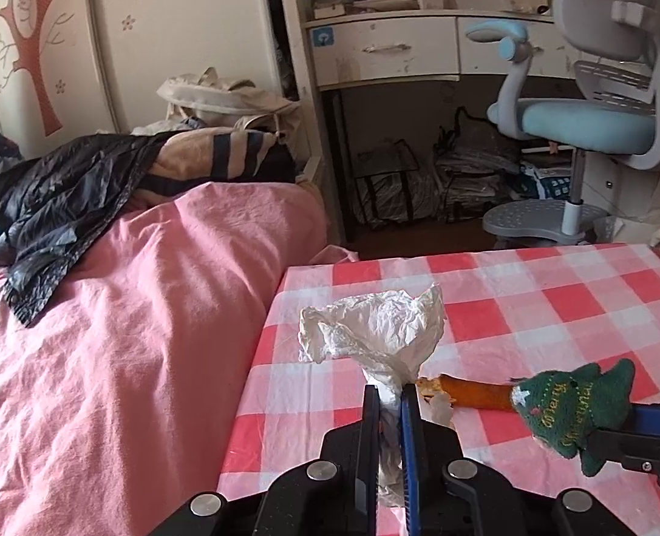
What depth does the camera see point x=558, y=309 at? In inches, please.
12.7 inches
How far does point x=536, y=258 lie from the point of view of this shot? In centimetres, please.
39.6 centimetres
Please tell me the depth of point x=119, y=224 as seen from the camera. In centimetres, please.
49.2 centimetres
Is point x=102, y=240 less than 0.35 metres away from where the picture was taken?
no
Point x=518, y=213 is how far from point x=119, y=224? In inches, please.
39.1 inches
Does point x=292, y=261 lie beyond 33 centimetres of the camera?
yes
